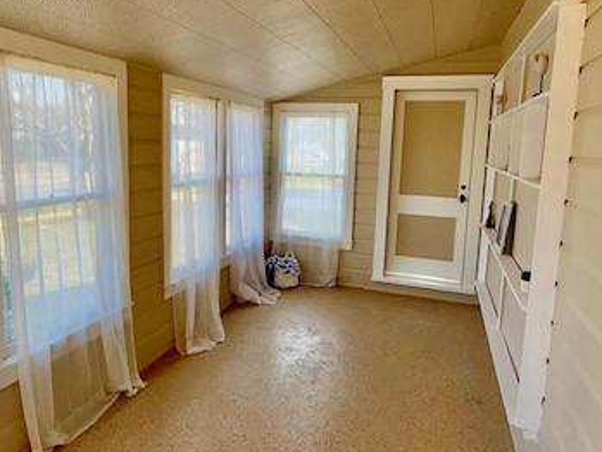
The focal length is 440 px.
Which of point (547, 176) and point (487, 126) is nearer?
point (547, 176)

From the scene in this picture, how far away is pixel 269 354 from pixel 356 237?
1832 millimetres

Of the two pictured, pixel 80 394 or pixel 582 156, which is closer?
pixel 582 156

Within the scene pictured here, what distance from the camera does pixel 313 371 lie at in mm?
3123

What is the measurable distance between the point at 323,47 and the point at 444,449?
2.48 metres

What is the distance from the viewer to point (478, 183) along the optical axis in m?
4.25

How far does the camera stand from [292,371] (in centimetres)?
311

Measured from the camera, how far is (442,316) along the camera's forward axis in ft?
13.7

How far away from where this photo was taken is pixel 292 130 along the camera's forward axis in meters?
4.63

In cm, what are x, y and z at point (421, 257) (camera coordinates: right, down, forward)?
(123, 31, 469)

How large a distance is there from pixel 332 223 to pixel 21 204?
10.3ft

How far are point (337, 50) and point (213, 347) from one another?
7.80ft

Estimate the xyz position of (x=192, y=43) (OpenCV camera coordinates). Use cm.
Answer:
(-60, -101, 235)

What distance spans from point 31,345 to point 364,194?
333 cm

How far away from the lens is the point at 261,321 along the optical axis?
3.91 m

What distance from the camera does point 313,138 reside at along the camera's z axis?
4.59m

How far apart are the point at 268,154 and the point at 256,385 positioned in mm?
2520

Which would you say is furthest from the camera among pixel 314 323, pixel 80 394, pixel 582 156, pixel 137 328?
pixel 314 323

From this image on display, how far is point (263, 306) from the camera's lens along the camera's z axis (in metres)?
4.24

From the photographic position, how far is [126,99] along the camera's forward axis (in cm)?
256

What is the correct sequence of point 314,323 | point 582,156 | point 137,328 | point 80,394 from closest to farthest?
point 582,156, point 80,394, point 137,328, point 314,323

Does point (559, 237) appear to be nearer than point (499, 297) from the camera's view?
Yes

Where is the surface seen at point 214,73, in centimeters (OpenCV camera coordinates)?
(-62, -110, 309)
